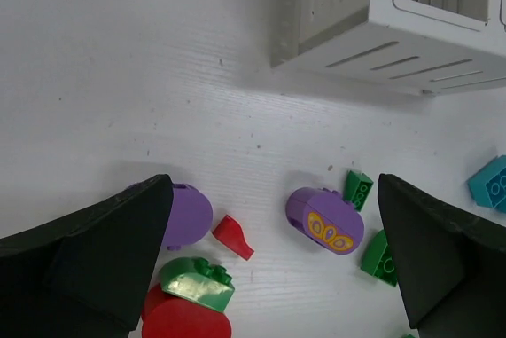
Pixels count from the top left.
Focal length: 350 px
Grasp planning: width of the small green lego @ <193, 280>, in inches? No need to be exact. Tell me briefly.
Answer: 1 inch wide.
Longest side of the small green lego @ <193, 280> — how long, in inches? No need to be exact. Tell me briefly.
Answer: Best guess, 2 inches.
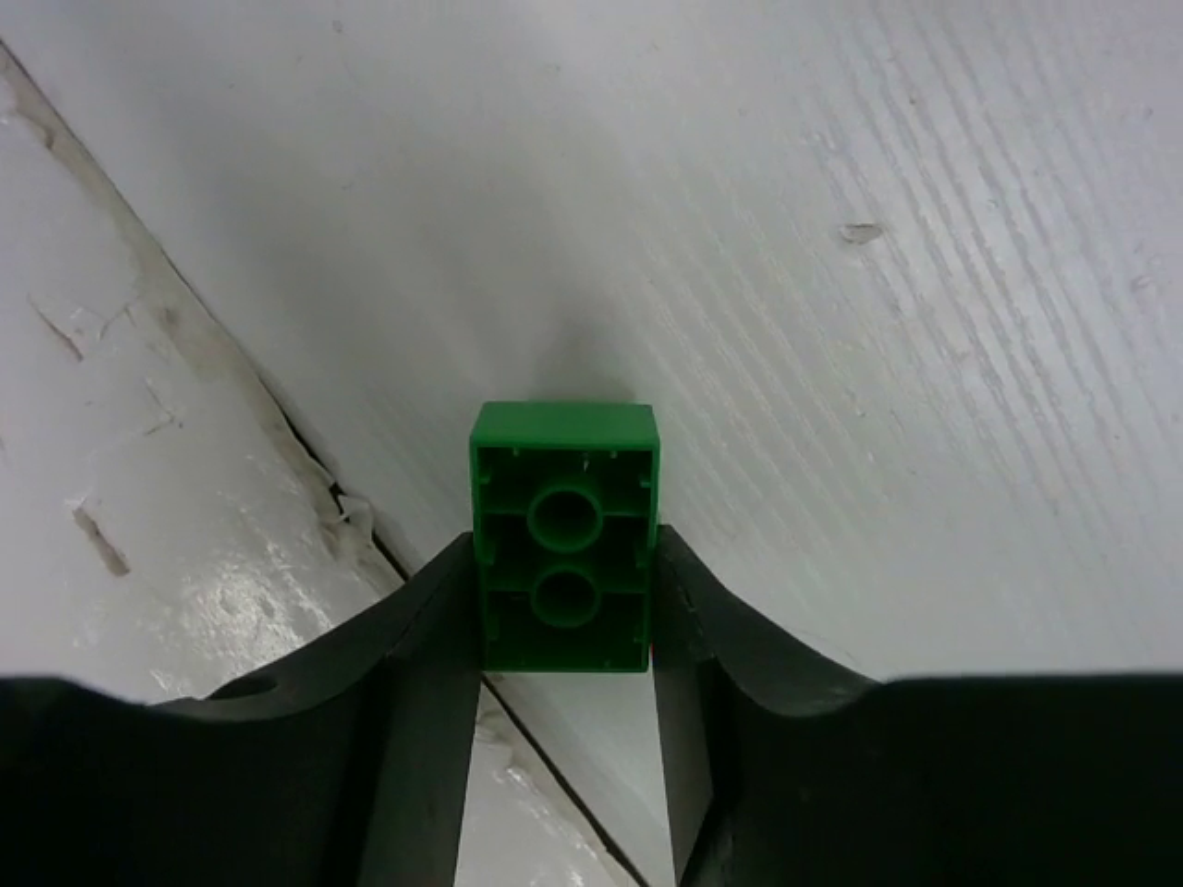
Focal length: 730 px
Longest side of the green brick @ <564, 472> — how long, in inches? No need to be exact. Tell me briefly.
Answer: Best guess, 2 inches.
